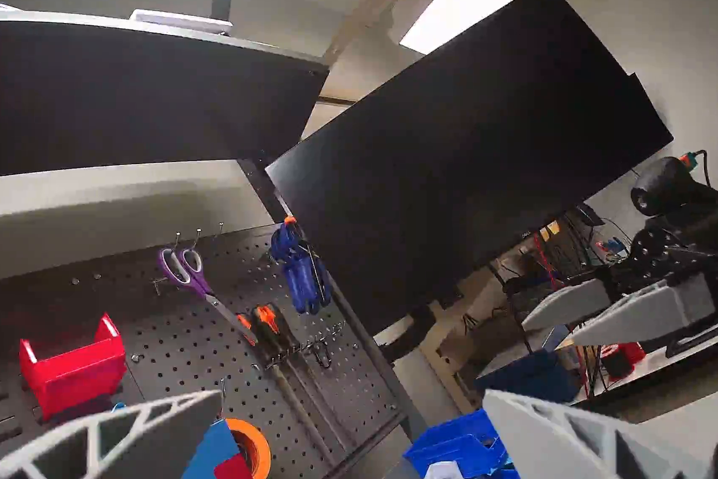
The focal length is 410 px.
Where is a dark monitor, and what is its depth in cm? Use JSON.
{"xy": [522, 114], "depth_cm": 64.7}
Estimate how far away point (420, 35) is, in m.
1.086
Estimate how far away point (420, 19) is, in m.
1.021
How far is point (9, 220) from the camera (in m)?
0.686
